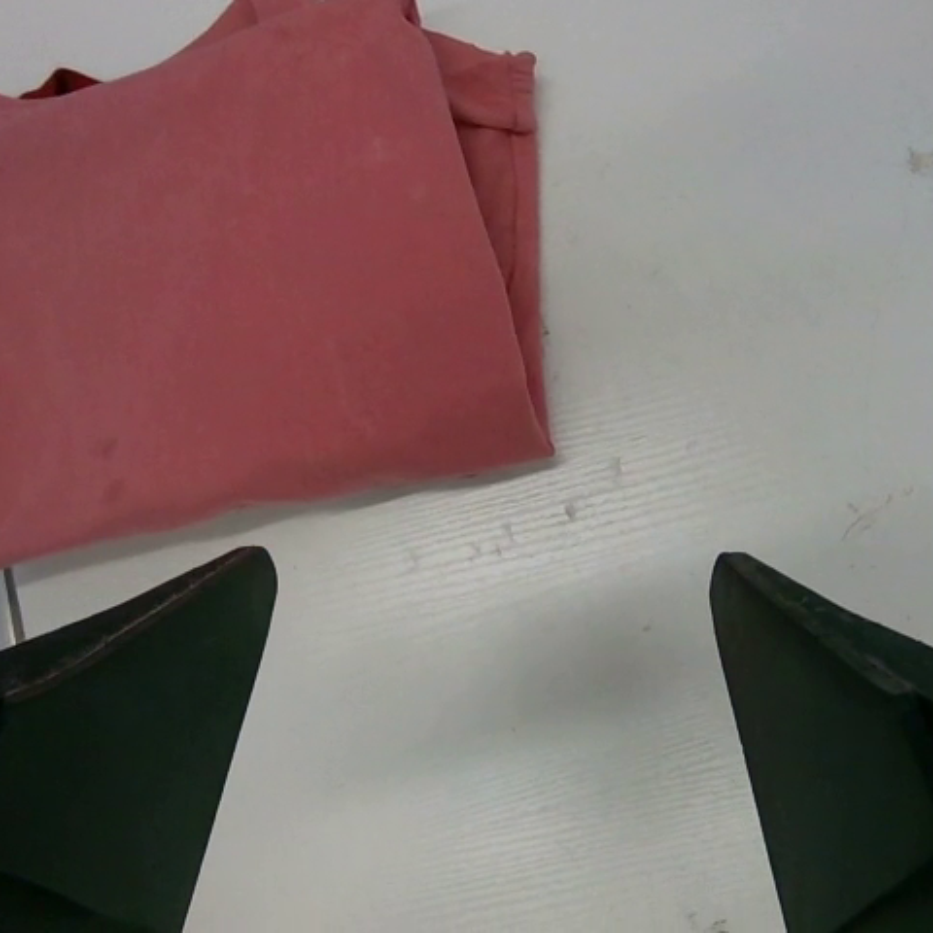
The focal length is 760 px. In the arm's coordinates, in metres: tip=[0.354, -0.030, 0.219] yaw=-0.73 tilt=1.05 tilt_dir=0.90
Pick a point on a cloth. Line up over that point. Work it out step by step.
Cloth: at (230, 276)
Spot straight below the gripper: (547, 587)
Offset right in the image ≈ -0.131 m
Offset up in the image ≈ 0.127 m
Image right, in the arm's axes = (cos(yaw), sin(yaw)) = (cos(-0.73), sin(-0.73)) = (0.745, -0.667)
Image up, in the arm's axes = (-sin(yaw), cos(yaw)) = (0.667, 0.745)
Move = offset right × image right + offset up × image up = -0.131 × (0.745, -0.667) + 0.127 × (0.667, 0.745) = (-0.013, 0.182) m
New position = tip + move = (0.354, -0.030) + (-0.013, 0.182) = (0.341, 0.152) m
Distance to move = √((-0.013)² + 0.182²) = 0.182 m
Lined up before moving (within 0.02 m)? 0.182 ≥ 0.02, so no
